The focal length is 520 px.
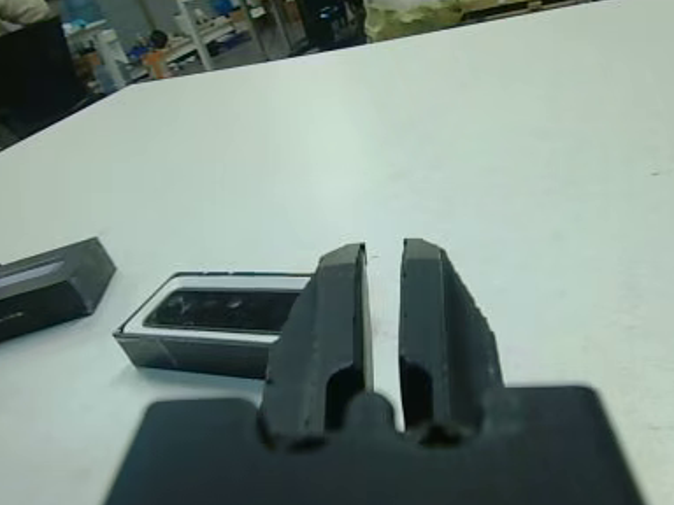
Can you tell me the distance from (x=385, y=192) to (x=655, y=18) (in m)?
0.339

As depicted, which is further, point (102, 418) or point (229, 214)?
point (229, 214)

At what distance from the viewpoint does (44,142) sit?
0.758m

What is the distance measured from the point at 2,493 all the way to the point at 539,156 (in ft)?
1.037

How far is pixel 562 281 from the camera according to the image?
21.6cm

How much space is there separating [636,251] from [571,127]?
145 millimetres

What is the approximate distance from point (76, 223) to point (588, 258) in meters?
0.397

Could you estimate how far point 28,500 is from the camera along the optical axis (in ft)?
0.674

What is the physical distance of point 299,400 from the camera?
75 millimetres

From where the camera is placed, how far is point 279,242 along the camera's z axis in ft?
1.051

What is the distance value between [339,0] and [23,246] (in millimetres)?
3558

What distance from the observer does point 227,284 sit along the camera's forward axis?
25.5 centimetres

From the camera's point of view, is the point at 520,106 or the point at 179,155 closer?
the point at 520,106

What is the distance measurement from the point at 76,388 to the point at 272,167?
0.755ft

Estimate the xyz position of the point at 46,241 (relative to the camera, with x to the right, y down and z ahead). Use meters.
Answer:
(-0.229, -0.008, 0.437)

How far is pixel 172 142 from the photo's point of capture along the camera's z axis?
1.887 ft

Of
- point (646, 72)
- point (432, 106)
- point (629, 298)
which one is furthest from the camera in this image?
point (432, 106)

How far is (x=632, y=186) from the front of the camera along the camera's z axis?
0.257 m

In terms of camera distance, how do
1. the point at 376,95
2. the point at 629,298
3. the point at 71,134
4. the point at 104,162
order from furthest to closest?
the point at 71,134 → the point at 104,162 → the point at 376,95 → the point at 629,298

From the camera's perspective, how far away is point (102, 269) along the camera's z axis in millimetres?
341

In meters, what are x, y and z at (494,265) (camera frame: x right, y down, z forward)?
(0.074, 0.006, 0.240)

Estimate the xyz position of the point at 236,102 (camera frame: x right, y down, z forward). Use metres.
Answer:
(-0.118, -0.177, 0.640)

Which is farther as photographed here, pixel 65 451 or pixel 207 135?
pixel 207 135
